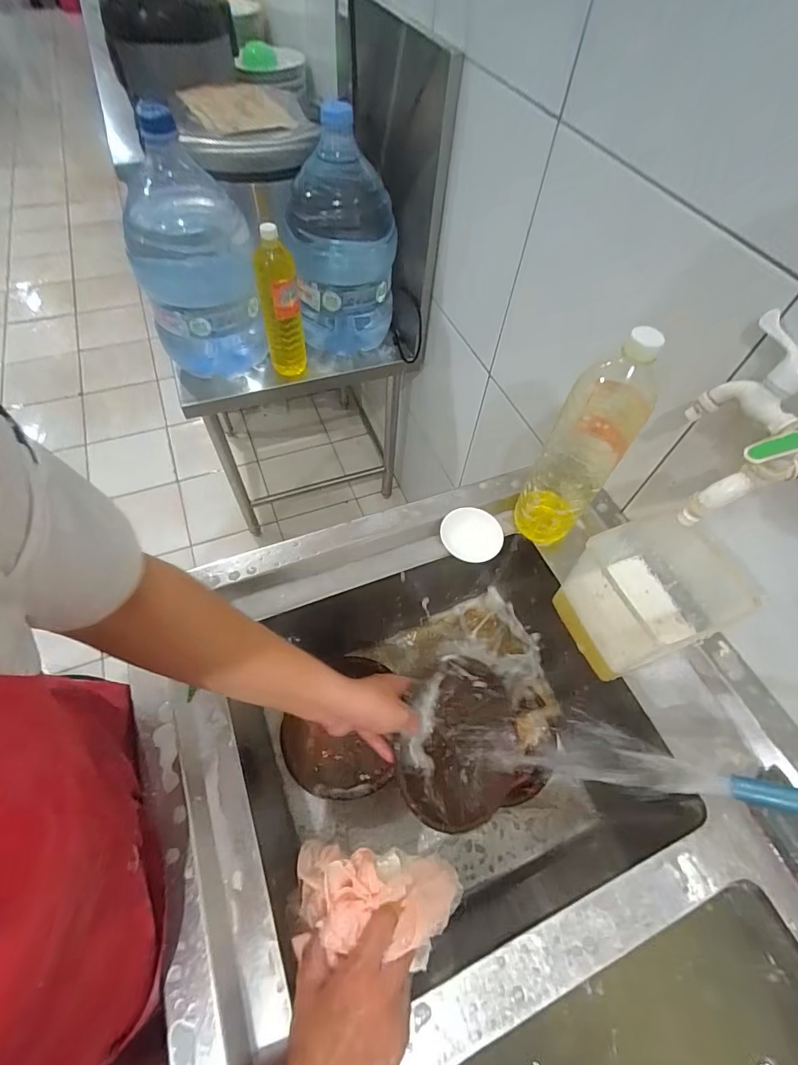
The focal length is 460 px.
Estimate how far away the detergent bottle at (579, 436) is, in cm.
55.9
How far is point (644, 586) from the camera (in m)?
0.483
